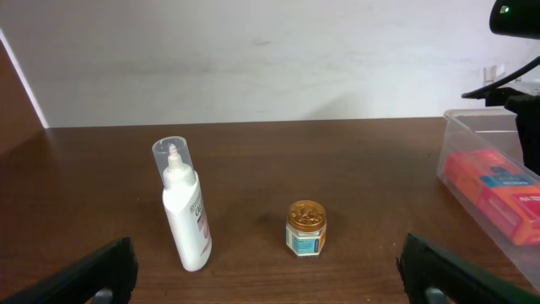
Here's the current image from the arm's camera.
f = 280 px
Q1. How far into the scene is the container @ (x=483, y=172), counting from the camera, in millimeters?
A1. Approx. 318 millimeters.

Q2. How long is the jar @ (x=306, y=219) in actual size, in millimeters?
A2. Approx. 59 millimeters.

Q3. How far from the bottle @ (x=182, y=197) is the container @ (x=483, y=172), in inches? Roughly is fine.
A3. Approx. 13 inches.

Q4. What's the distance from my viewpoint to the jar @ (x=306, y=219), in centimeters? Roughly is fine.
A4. Approx. 28 centimeters.

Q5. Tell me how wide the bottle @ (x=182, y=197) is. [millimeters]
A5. Approx. 33 millimeters.

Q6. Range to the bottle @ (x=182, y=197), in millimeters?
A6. Approx. 240 millimeters.

